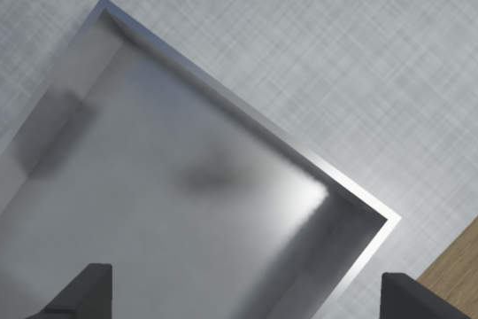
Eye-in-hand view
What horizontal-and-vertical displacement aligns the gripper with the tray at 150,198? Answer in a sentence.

Getting the TCP in line with the tray at 150,198 takes 0.055 meters left and 0.007 meters up.

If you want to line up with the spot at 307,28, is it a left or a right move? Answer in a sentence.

In the photo, the spot at 307,28 is found to the right of the gripper.

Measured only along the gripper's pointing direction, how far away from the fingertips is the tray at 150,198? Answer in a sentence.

The approach depth from the fingertips to the tray at 150,198 is about 0.142 meters.

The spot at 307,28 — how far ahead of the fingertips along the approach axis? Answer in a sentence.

The approach-axis offset between the TCP and the spot at 307,28 is 0.145 meters.

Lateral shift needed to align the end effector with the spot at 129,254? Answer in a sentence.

Relative to the jaws, the side-to-side position of the spot at 129,254 is 0.070 meters left.

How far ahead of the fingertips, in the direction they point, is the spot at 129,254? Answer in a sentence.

Counting only the direction the gripper points, the spot at 129,254 is ahead of the jaw tips by 0.141 meters.

